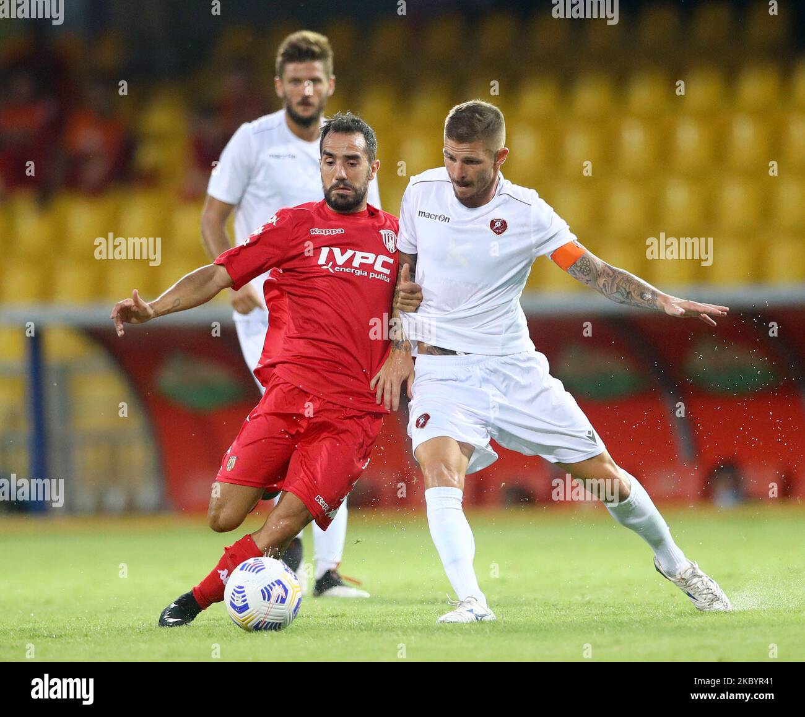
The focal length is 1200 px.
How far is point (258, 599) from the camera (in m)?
4.42
